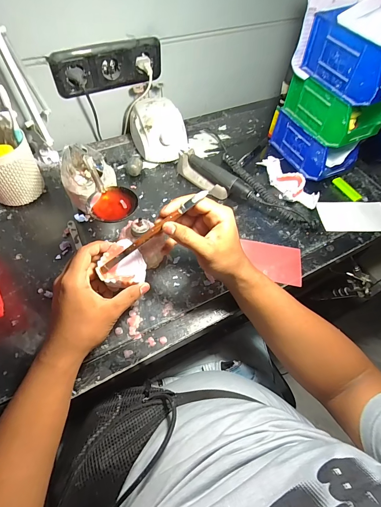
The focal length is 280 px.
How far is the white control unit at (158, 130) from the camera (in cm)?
60.3
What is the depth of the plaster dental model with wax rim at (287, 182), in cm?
57.6
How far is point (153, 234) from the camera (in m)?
0.354
